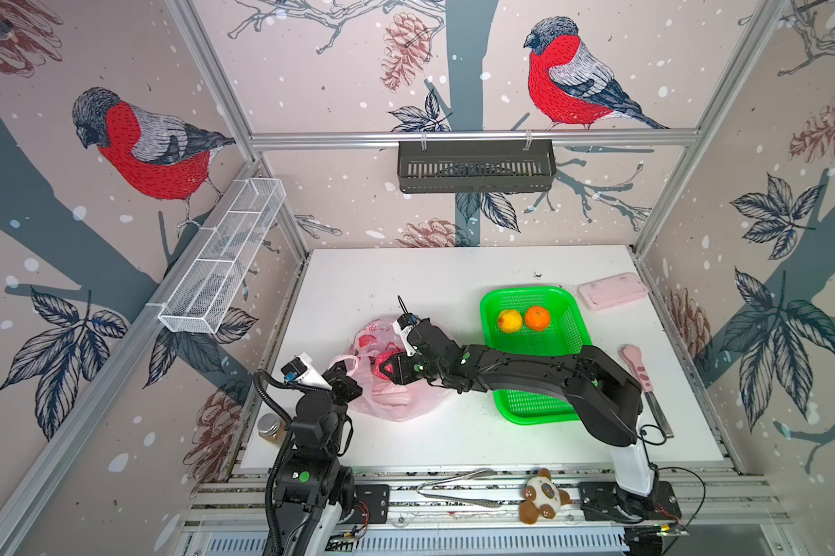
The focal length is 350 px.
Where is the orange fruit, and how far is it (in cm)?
(537, 317), 98.7 cm
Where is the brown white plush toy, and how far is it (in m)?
(543, 497), 0.725 m
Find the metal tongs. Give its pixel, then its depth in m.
(482, 473), 0.782 m
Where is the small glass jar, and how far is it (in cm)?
(271, 423), 75.0 cm
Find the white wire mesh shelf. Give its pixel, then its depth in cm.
(199, 296), 72.2 cm
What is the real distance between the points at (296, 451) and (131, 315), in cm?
37.9
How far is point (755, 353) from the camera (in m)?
0.787
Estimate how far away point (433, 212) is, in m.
1.192
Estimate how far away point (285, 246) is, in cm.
119.8
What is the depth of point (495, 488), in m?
0.776
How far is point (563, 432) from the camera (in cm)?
84.7
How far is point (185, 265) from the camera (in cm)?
71.4
